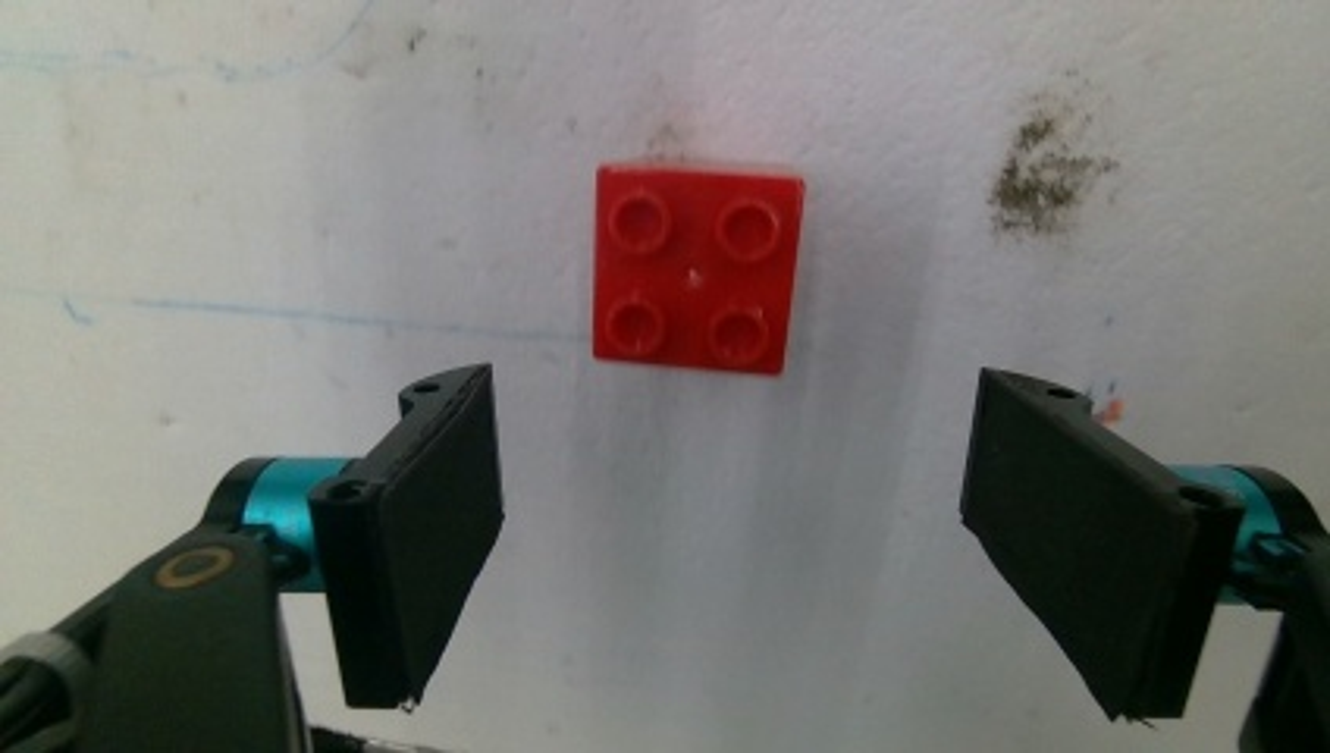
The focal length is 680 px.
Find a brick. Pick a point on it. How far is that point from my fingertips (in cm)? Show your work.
Where the fingertips would meet: at (726, 415), depth ≈ 11.2 cm
Brick: at (701, 271), depth ≈ 10.8 cm
Forward = object depth - fingertip depth = 10.8 - 11.2 = -0.4 cm
Right of the fingertips ≈ -0.5 cm
Down from the fingertips ≈ -2.3 cm
Straight-line distance = sqrt(forward^2 + right^2 + down^2) = sqrt((-0.4)^2 + (-0.5)^2 + (-2.3)^2) = 2.4 cm
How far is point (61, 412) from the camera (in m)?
0.176
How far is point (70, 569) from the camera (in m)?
0.193
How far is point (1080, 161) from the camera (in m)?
0.129
